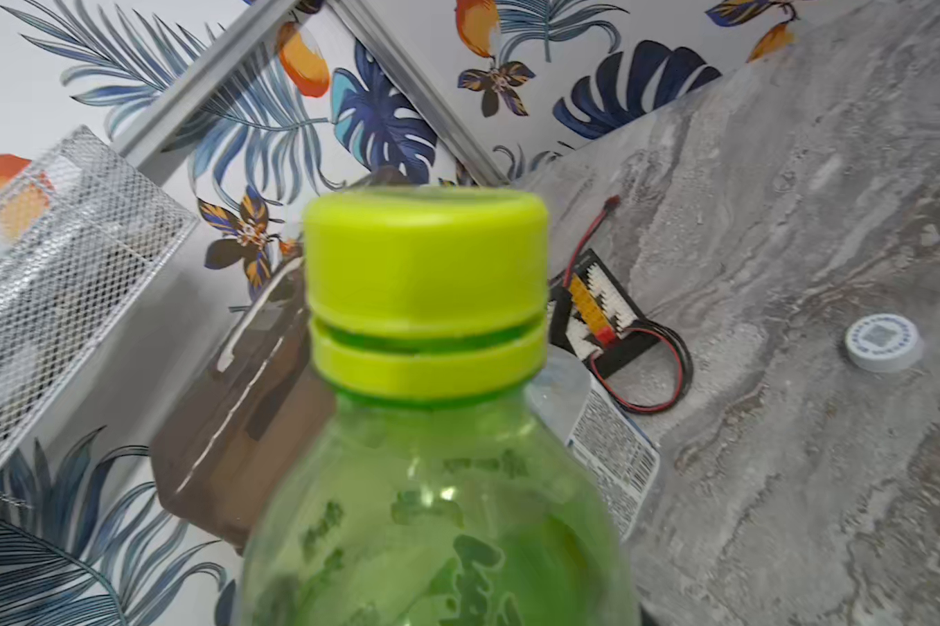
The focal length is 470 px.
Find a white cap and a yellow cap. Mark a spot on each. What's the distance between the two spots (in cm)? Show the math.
White cap: at (884, 344), depth ≈ 26.3 cm
Yellow cap: at (422, 261), depth ≈ 6.0 cm
Offset in the image plane ≈ 25.3 cm
Depth offset = 26.3 - 6.0 = 20.3 cm
Straight-line distance = sqrt(offset in the image plane^2 + depth offset^2) = sqrt(25.3^2 + 20.3^2) = 32.4 cm
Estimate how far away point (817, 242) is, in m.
0.327
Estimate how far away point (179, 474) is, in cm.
32.4
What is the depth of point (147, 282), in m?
0.384
